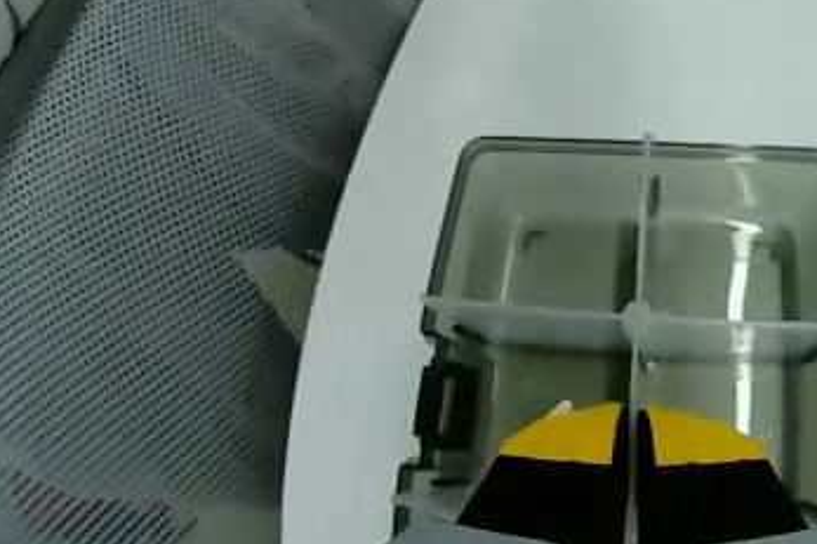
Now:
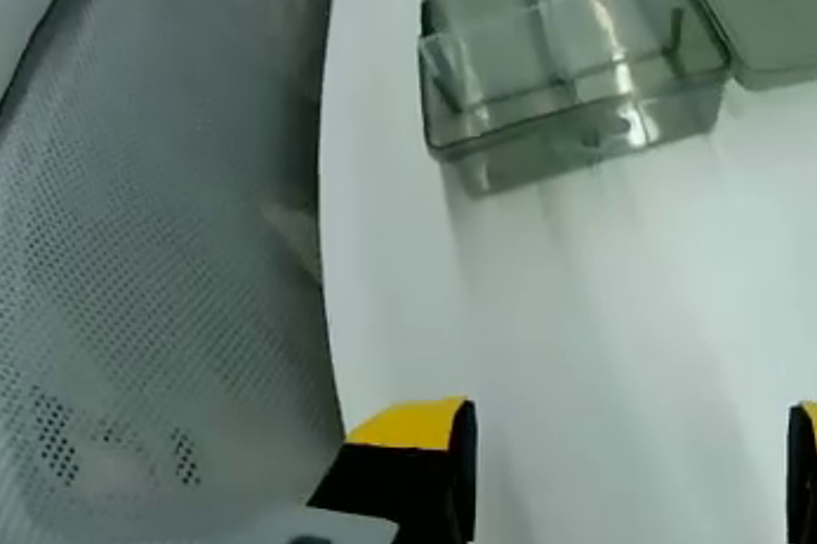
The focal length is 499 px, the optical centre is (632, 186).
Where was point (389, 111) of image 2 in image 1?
[388, 414]
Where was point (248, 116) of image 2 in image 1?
[225, 298]
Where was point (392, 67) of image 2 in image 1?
[406, 335]
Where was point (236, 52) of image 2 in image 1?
[219, 199]
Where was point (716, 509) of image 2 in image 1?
out of view
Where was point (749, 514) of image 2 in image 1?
out of view
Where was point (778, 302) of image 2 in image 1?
out of view
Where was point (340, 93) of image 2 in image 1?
[335, 332]
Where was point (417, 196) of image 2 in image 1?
out of view
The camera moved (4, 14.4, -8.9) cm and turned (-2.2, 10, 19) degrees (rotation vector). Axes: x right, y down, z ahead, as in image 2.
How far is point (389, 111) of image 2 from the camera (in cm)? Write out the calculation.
Match in image 1: (388, 414)
Lens distortion: too large to triangulate
Estimated depth ≈ 23.1 cm
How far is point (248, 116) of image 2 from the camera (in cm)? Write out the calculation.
Match in image 1: (225, 298)
Lens distortion: too large to triangulate
Estimated depth ≈ 22.3 cm
